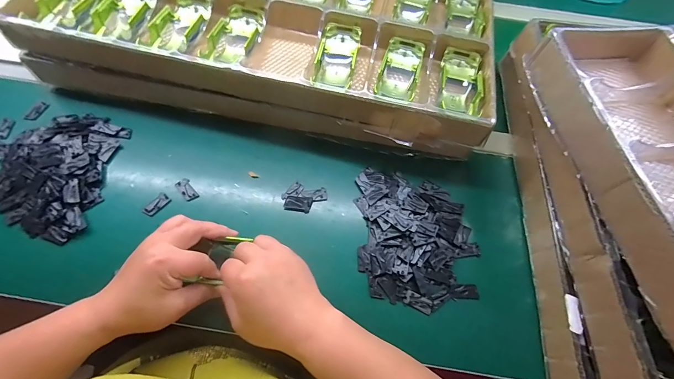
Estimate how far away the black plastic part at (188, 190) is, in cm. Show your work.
Edge pixels: (180, 180), (193, 200)
Physical size ≈ 3.3 cm
Size in the image = √((193 - 180)² + (200 - 180)²) = 24 px
Focal length ≈ 320 px
Depth = focal length × physical size / size in the image = 320 × 3.3 / 24 = 44.0 cm
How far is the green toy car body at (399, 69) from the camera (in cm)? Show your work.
Edge pixels: (407, 39), (391, 98)
Physical size ≈ 8.8 cm
Size in the image = √((407 - 391)² + (98 - 39)²) = 61 px
Depth = focal length × physical size / size in the image = 320 × 8.8 / 61 = 46.2 cm
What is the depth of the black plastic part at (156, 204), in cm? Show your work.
Edge pixels: (146, 215), (167, 195)
Physical size ≈ 3.9 cm
Size in the image = √((167 - 146)² + (215 - 195)²) = 29 px
Depth = focal length × physical size / size in the image = 320 × 3.9 / 29 = 43.0 cm
